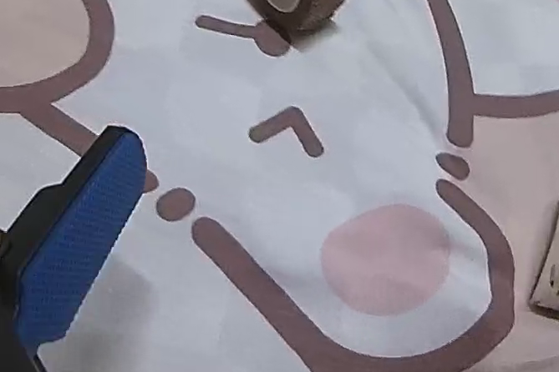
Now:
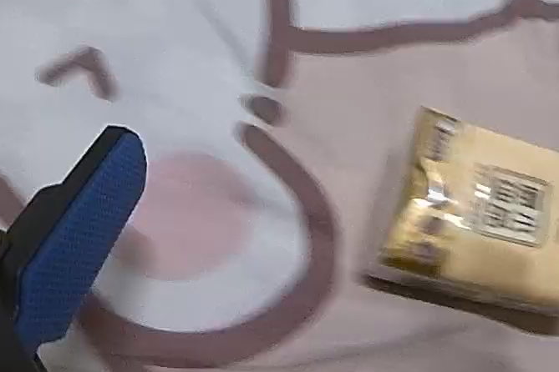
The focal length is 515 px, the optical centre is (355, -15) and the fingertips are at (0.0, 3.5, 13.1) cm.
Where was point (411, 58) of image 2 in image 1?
out of view
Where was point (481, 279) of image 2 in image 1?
out of view
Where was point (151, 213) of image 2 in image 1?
[364, 256]
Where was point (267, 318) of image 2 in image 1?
[461, 342]
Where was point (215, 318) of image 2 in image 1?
[421, 344]
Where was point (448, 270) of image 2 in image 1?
out of view
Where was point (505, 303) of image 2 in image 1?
out of view
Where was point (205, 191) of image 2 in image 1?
[409, 237]
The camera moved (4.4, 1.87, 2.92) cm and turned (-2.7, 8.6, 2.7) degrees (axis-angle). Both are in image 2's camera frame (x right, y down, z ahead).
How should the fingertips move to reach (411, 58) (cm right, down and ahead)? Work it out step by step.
Match in image 1: out of view, so can't triangulate
Estimated depth: about 20.0 cm
Right of the camera = (x - centre x) * depth / focal length = (411 - 355) * 20.0 / 515 = 2.2 cm
Down from the camera = (y - centre y) * depth / focal length = (58 - (-15)) * 20.0 / 515 = 2.8 cm
Offset = (right, down, depth) - fingertips = (2.2, 2.8, 20.0) - (0.0, 3.5, 13.1) = (2.2, -0.7, 6.9) cm
Would the fingertips close on that exact spot? no
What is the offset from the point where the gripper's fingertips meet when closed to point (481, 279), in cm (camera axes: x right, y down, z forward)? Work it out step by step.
Match in image 1: out of view, so can't triangulate
Estimated depth: about 12.7 cm
Right of the camera: about 3.6 cm
Down from the camera: about 8.4 cm
Offset = (right, down, depth) - fingertips = (3.6, 8.4, 12.7) - (0.0, 3.5, 13.1) = (3.6, 4.9, -0.4) cm
Would the fingertips close on that exact spot? no
